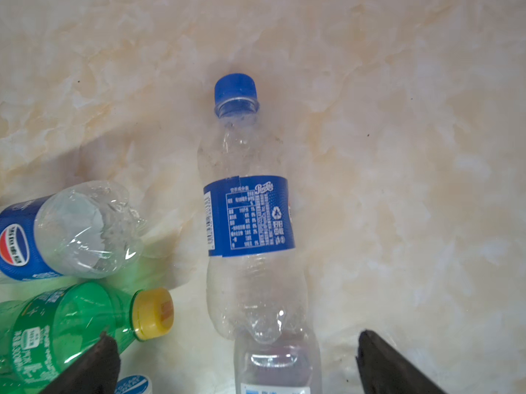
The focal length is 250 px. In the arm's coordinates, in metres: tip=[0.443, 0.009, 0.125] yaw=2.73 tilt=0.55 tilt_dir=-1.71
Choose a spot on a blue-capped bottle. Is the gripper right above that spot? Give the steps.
Blue-capped bottle: pixel (256, 291)
Going straight down, the gripper lands at: (248, 304)
Error right in the image ≈ 0.004 m
Error up in the image ≈ 0.007 m
Image right, in the arm's axes = (cos(yaw), sin(yaw)) = (cos(2.73), sin(2.73)) = (-0.916, 0.400)
Image up, in the arm's axes = (-sin(yaw), cos(yaw)) = (-0.400, -0.916)
Move = error right × image right + error up × image up = 0.004 × (-0.916, 0.400) + 0.007 × (-0.400, -0.916) = (-0.006, -0.005) m
Goal = tip + move = (0.443, 0.009) + (-0.006, -0.005) = (0.437, 0.004) m
Distance to move = √((-0.006)² + (-0.005)²) = 0.008 m
Lined up (within 0.02 m)? 0.008 < 0.02, so yes
